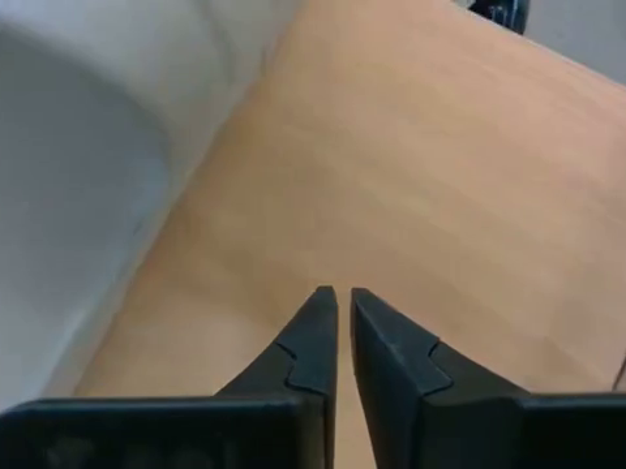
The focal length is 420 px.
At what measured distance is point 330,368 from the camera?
6.6 centimetres

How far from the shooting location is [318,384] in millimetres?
60

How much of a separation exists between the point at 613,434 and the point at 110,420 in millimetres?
42

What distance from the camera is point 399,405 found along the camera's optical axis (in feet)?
0.230

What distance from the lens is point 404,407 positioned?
0.067 meters

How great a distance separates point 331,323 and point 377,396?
1.6 cm

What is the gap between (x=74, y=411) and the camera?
0.033 meters

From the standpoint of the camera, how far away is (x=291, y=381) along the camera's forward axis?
0.061 meters

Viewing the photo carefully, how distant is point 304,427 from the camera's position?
0.034 meters

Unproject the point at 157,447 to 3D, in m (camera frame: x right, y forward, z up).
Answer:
(-0.013, 0.035, -0.018)

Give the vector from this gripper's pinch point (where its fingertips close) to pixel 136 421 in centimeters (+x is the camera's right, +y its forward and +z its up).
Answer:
(-2.5, -7.5, 0.4)

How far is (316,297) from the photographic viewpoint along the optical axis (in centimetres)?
9.6

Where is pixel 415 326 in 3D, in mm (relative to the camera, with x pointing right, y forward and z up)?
(20, 82, -18)

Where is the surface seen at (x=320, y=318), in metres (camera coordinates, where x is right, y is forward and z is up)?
(0.001, 0.084, -0.017)

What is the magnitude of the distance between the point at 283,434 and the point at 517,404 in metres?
0.022

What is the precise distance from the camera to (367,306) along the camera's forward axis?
0.302ft

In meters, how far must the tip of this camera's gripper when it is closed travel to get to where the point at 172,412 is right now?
0.078
